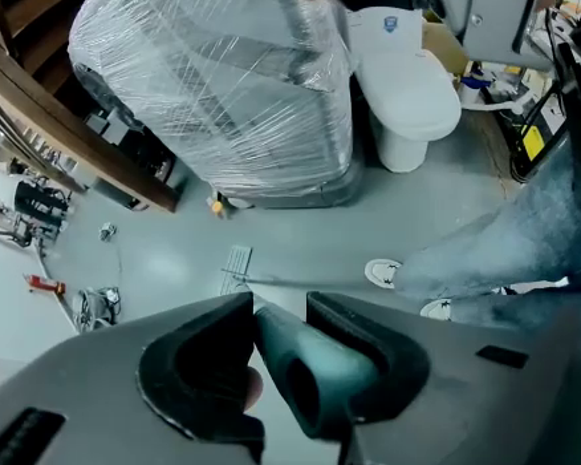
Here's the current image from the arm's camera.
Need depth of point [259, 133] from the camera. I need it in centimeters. About 58.5 cm
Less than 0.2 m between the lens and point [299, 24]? No
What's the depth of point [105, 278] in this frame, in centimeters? About 146.9 cm
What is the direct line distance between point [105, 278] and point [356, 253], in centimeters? About 213.2 cm
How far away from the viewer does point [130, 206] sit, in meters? About 1.464 m
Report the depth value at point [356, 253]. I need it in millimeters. About 999 mm
